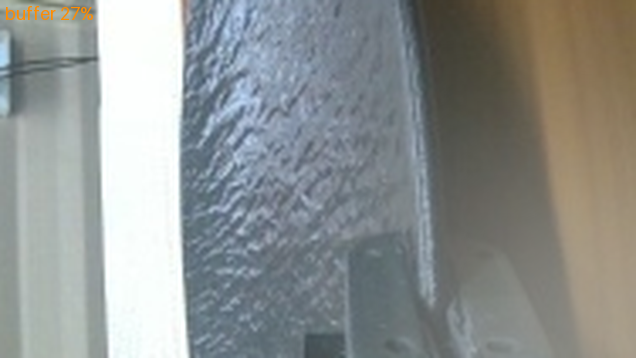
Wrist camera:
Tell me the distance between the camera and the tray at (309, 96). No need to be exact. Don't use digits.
Eighteen centimetres.

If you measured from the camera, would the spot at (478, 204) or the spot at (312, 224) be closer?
The spot at (478, 204).

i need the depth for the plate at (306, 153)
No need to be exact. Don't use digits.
Eighteen centimetres.

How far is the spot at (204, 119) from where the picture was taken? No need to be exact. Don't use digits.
Twenty-four centimetres.

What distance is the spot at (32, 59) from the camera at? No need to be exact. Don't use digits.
One hundred fifty-six centimetres.

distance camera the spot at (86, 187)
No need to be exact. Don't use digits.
One hundred fifty-four centimetres.

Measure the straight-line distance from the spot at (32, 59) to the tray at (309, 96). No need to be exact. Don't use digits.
One hundred fifty-two centimetres.

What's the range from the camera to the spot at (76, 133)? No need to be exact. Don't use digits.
One hundred fifty-six centimetres.

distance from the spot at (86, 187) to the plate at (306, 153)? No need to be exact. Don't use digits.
One hundred forty-four centimetres.

